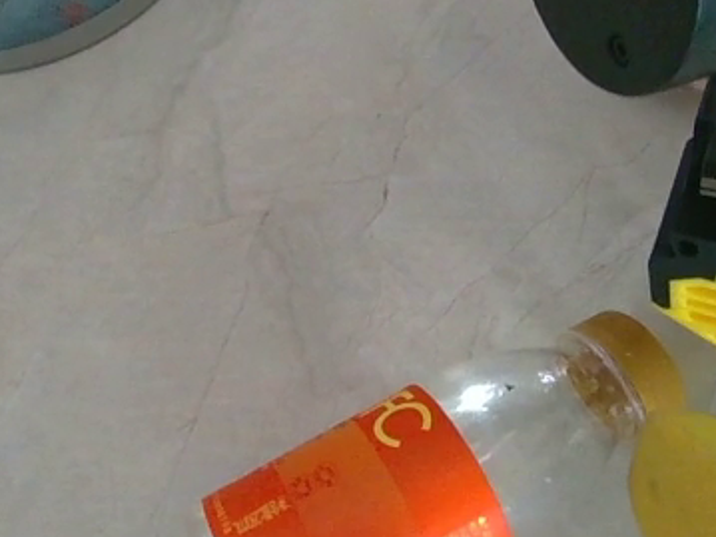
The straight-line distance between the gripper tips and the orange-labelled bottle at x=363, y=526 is 13 cm.
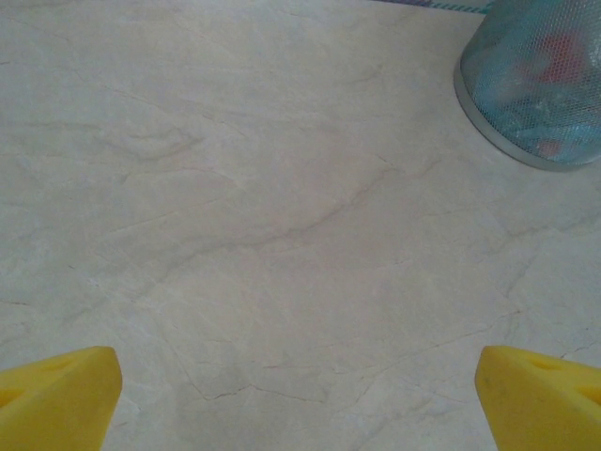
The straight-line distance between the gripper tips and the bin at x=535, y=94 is 39 cm.
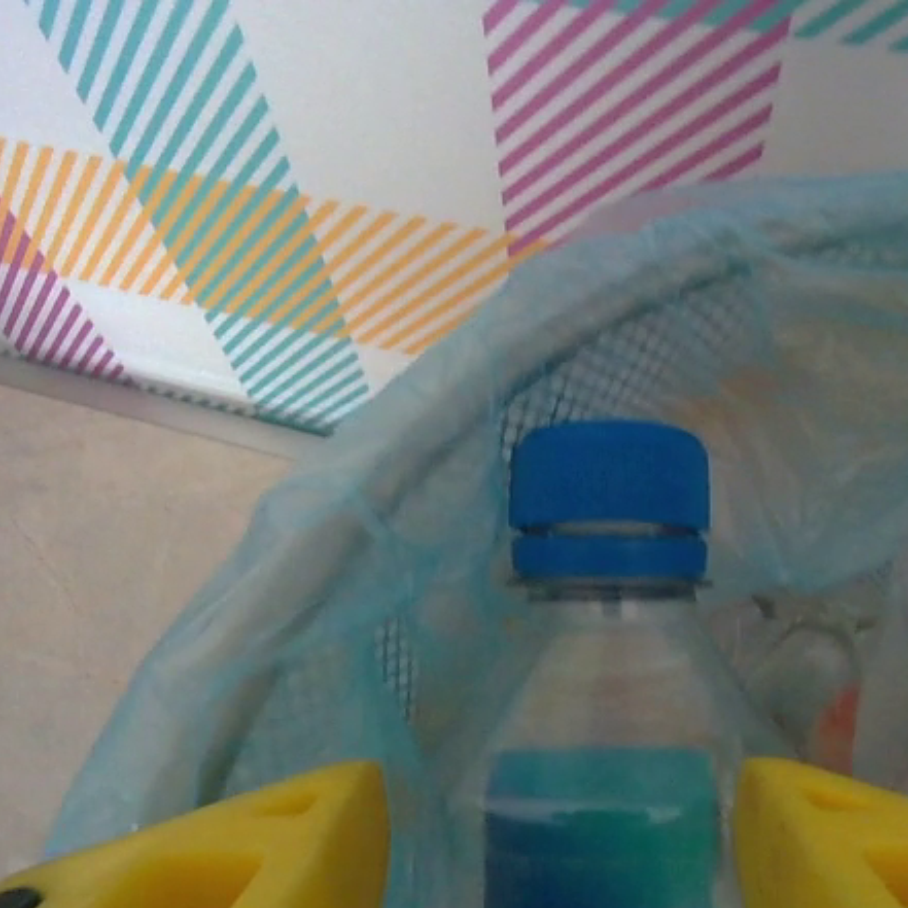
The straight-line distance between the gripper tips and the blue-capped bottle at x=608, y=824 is 1 cm.
